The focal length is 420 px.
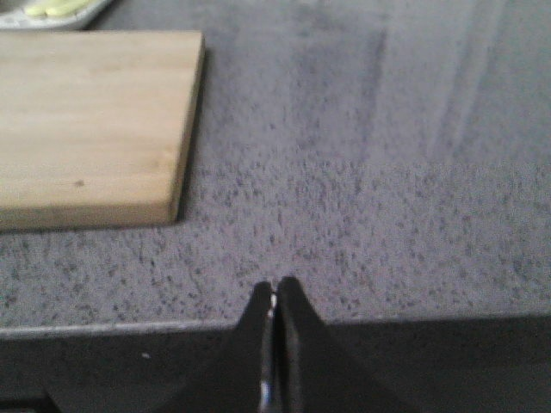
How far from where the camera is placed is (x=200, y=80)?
32.4 cm

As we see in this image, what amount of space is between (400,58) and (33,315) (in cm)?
33.1

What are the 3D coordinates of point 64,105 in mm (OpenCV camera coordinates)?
(-124, -54, 254)

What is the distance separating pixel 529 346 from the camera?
6.41 inches

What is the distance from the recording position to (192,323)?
153 mm

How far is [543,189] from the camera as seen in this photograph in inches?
8.64

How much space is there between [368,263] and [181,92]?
16.5 cm

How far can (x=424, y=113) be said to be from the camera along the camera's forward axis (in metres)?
0.286

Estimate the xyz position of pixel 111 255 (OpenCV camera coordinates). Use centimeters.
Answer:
(-6.8, 2.5, 17.9)

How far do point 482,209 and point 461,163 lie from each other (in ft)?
0.132

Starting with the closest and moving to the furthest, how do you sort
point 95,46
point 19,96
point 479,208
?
1. point 479,208
2. point 19,96
3. point 95,46

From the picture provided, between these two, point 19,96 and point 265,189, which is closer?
point 265,189

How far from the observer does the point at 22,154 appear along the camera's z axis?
8.30 inches

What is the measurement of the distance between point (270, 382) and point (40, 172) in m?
0.174

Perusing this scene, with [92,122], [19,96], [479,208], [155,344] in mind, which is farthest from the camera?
[19,96]

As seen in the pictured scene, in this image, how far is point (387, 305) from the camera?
6.33 inches

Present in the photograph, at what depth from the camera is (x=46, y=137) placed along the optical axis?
0.734 ft

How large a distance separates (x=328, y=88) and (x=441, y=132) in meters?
0.092

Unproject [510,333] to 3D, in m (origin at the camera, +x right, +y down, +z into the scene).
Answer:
(0.089, 0.051, 0.160)

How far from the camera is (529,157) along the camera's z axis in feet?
0.798

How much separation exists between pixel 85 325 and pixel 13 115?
0.152 meters

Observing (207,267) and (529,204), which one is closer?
(207,267)

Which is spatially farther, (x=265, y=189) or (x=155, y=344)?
(x=265, y=189)
